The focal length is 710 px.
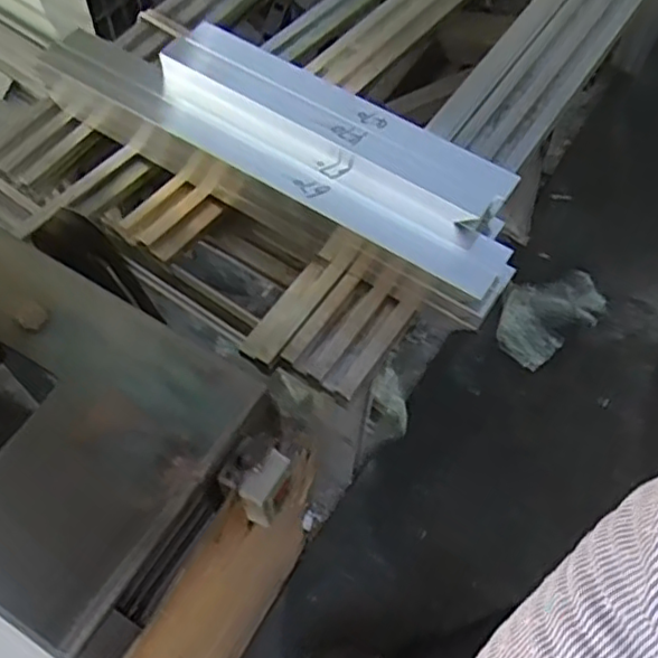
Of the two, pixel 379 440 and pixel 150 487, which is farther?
pixel 379 440

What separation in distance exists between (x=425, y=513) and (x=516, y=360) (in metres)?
0.384

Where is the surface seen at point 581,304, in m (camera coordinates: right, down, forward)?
(0.537, -0.051, 1.512)

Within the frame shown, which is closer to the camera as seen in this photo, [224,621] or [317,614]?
[224,621]

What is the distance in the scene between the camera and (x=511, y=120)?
40.99 inches

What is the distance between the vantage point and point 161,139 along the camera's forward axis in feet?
2.979

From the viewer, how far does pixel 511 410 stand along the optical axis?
139.9 cm

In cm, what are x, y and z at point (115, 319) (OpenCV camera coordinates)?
(-19.5, -0.9, 65.2)

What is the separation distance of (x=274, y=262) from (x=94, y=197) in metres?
0.301

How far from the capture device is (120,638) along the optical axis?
87.1 cm

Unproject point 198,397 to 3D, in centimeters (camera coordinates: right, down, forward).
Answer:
(-11.4, 6.0, 62.3)

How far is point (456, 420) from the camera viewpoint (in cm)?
136.9

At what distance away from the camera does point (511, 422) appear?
54.48 inches

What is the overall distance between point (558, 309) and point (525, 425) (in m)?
0.286

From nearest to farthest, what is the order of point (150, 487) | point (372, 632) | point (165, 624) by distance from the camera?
1. point (150, 487)
2. point (165, 624)
3. point (372, 632)

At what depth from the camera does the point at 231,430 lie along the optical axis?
0.608m

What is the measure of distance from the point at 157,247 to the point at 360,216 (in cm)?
35.0

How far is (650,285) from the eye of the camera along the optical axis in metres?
1.566

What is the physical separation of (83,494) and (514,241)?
45.32 inches

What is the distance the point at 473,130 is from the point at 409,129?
390 mm

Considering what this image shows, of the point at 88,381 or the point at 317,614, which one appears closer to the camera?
the point at 88,381

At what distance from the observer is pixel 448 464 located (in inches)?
52.02

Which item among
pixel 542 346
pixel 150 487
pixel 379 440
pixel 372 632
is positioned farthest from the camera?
pixel 542 346
